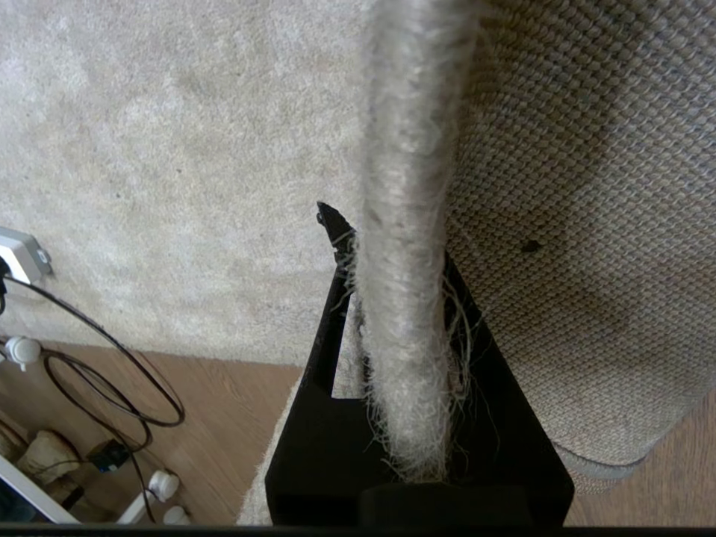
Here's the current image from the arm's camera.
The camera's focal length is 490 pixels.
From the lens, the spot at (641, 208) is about 4.8 in away.
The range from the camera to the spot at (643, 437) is 7.2 in.
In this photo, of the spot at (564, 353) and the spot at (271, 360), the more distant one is the spot at (271, 360).
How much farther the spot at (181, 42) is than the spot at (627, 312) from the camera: 6.9 in.
